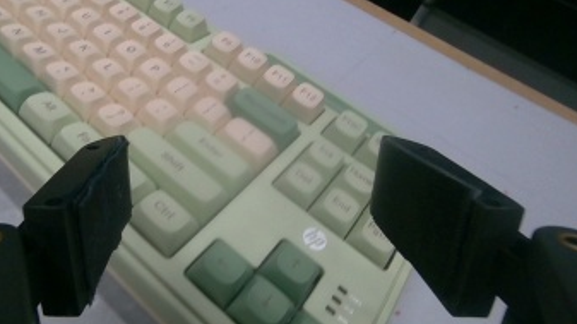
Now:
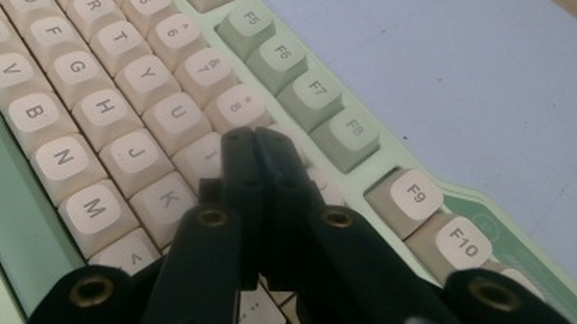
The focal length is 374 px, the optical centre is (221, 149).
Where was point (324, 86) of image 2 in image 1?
[171, 2]
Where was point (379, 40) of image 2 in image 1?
[223, 11]
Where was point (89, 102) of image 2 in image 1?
[29, 11]
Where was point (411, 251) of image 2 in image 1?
[228, 70]
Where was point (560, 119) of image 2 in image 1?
[342, 48]
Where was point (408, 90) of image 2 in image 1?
[243, 34]
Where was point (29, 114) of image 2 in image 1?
out of view
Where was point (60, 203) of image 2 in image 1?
[17, 51]
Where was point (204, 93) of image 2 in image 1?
[101, 8]
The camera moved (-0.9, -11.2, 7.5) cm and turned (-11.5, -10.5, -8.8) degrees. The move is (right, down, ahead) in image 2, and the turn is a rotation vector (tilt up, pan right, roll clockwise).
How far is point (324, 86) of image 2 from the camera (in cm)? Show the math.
Same point in image 1: (171, 2)
Lens distortion: small
Without the rotation = (171, 2) rotated by (11.5, 10.5, 8.8) degrees = (270, -94)
Shift in y = -94 − 86 = -180 px
Pixels from centre = -94 − 149 = -243 px
Depth = (focal length × move down − pixels from centre × move ahead) / shift = (374 × (-11.2) − (-243) × 7.5) / (-180) = (-4188.8 − (-1822.5)) / (-180) = -2366.3 / (-180) = 13.1 cm
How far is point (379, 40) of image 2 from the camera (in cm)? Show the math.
Same point in image 1: (223, 11)
Lens distortion: small
Without the rotation = (223, 11) rotated by (11.5, 10.5, 8.8) degrees = (327, -79)
Shift in y = -79 − 40 = -119 px
Pixels from centre = -79 − 149 = -228 px
Depth = (focal length × move down − pixels from centre × move ahead) / shift = (374 × (-11.2) − (-228) × 7.5) / (-119) = (-4188.8 − (-1710)) / (-119) = -2478.8 / (-119) = 20.8 cm
